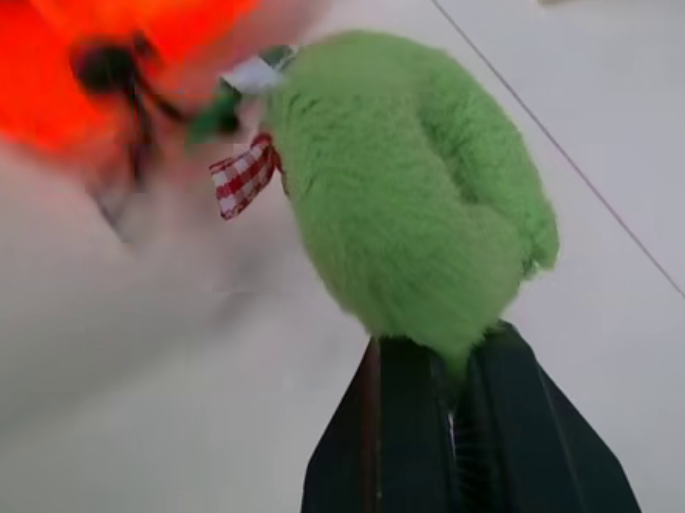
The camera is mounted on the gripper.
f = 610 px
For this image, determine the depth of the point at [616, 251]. 28.9 cm or so.
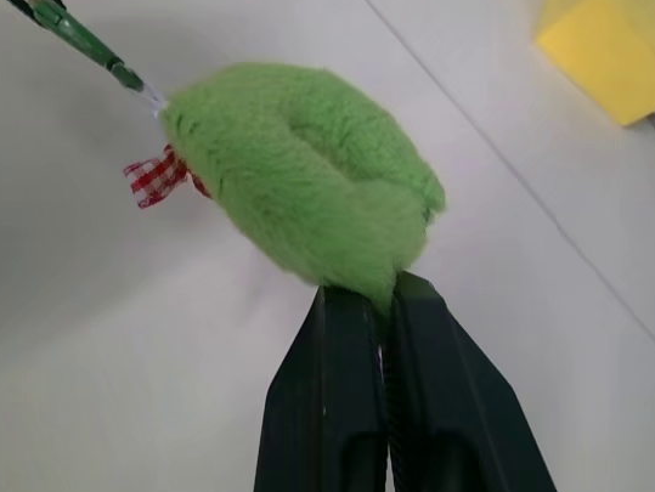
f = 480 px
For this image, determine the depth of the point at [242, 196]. 8.5 cm or so.
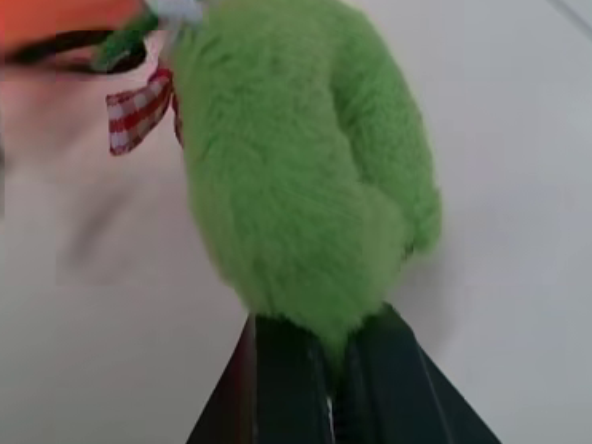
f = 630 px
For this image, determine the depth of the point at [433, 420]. 6.7 cm or so.
